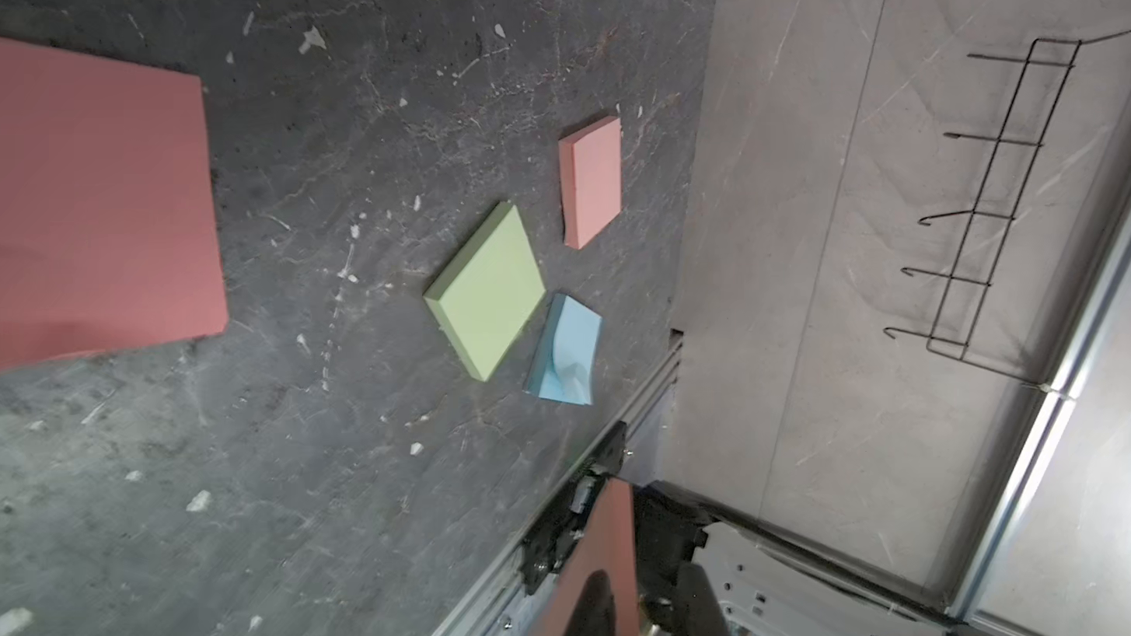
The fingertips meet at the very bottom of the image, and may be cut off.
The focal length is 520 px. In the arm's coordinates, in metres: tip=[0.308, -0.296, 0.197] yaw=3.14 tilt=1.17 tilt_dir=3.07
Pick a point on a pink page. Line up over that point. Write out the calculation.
Pink page: at (57, 215)
Going straight down, the gripper lands at: (85, 360)
Offset right in the image ~ 0.008 m, ignoring height (the point only appears left of the landing spot because of the viewpoint)
Offset up in the image ~ 0.041 m
Image right, in the arm's axes = (cos(yaw), sin(yaw)) = (cos(3.14), sin(3.14)) = (-1.000, 0.002)
Image up, in the arm's axes = (-sin(yaw), cos(yaw)) = (-0.002, -1.000)
Move = offset right * image right + offset up * image up = 0.008 * (-1.000, 0.002) + 0.041 * (-0.002, -1.000) = (-0.008, -0.041) m
Goal = tip + move = (0.308, -0.296) + (-0.008, -0.041) = (0.300, -0.337) m
Length of the move = sqrt((-0.008)**2 + (-0.041)**2) = 0.042 m
Already lined up (within 0.02 m)? 0.042 >= 0.02, so no
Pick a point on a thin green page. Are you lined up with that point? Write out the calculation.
Thin green page: at (483, 296)
Going straight down, the gripper lands at: (85, 360)
Offset right in the image ~ 0.160 m
Offset up in the image ~ -0.060 m, ignoring height (the point only appears above the landing spot because of the viewpoint)
Image right, in the arm's axes = (cos(yaw), sin(yaw)) = (cos(3.14), sin(3.14)) = (-1.000, 0.002)
Image up, in the arm's axes = (-sin(yaw), cos(yaw)) = (-0.002, -1.000)
Move = offset right * image right + offset up * image up = 0.160 * (-1.000, 0.002) + (-0.060) * (-0.002, -1.000) = (-0.160, 0.060) m
Goal = tip + move = (0.308, -0.296) + (-0.160, 0.060) = (0.148, -0.236) m
Length of the move = sqrt((-0.160)**2 + 0.060**2) = 0.171 m
Lined up (within 0.02 m)? 0.171 >= 0.02, so no
